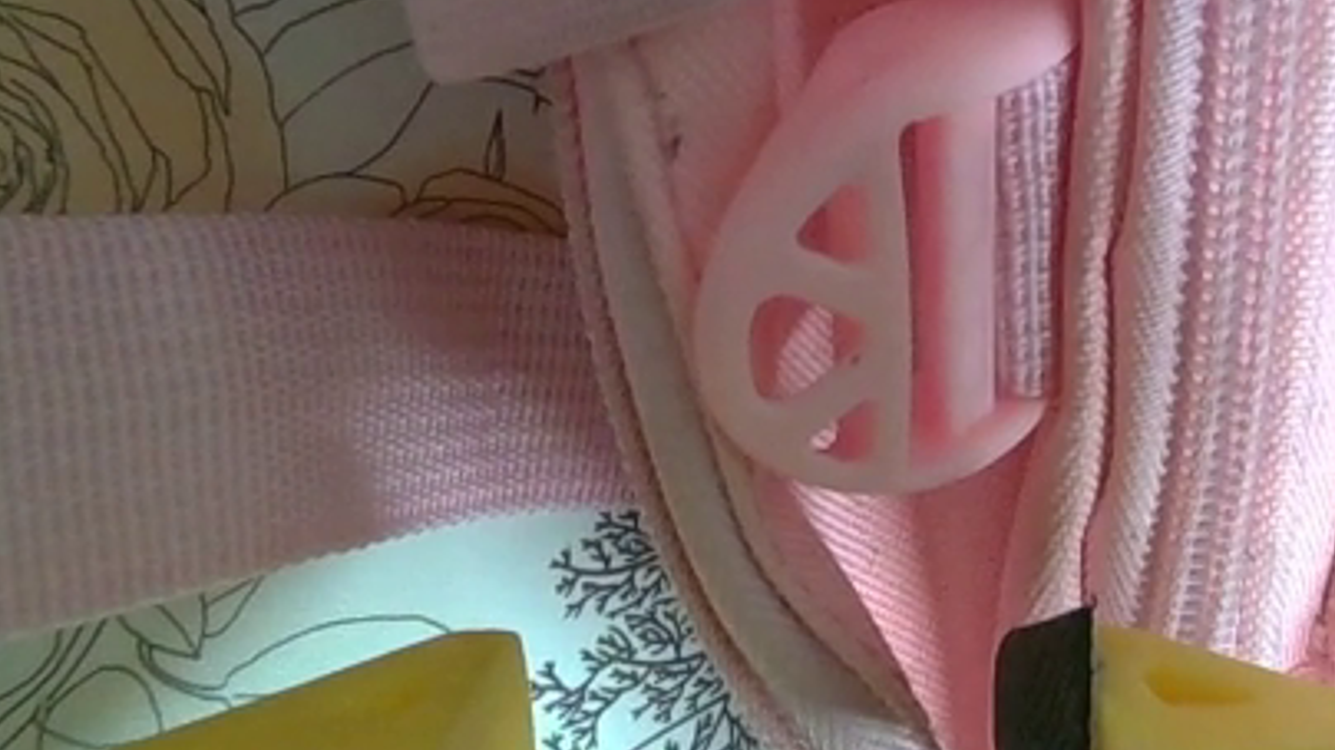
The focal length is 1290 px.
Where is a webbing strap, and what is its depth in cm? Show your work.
Pixel: (94, 444)
Endpoints: (124, 218), (160, 597)
Apparent size = √((160 - 124)² + (597 - 218)²) = 381 px
Physical size ≈ 2.8 cm
Distance = focal length × physical size / apparent size = 1290 × 2.8 / 381 = 9.5 cm
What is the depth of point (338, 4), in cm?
10.2
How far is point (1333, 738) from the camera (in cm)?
7.1
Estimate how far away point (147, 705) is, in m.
0.10
